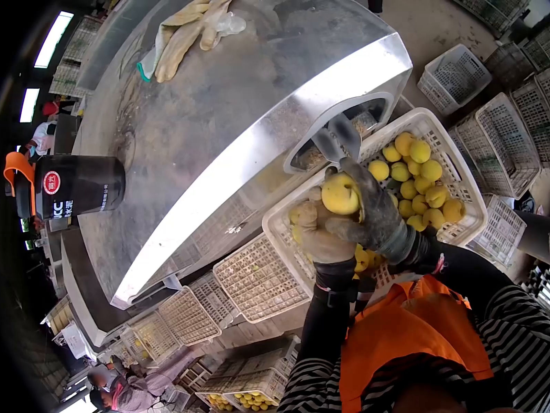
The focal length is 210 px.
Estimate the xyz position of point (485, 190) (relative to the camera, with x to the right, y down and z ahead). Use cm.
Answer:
(135.9, -12.6, 86.3)

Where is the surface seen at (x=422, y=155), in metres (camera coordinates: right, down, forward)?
(0.403, -0.146, 0.473)

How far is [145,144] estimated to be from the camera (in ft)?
0.94

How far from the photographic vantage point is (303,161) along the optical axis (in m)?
0.43

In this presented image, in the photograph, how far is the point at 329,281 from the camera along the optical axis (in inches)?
12.75

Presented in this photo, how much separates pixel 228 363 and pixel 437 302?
2.18m

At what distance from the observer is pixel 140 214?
11.77 inches

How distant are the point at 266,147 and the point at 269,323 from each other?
1.62 m

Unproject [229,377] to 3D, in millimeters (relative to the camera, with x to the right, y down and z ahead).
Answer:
(-479, 1508, 1409)

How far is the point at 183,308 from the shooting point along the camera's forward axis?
1.08 meters

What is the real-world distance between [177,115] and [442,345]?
43.6 centimetres

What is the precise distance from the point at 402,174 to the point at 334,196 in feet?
1.48

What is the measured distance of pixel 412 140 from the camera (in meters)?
0.49

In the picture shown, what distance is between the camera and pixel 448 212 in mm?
495

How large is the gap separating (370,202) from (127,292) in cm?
54.3

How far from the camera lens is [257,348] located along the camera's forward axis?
1.91m

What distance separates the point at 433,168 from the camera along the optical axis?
46.6cm
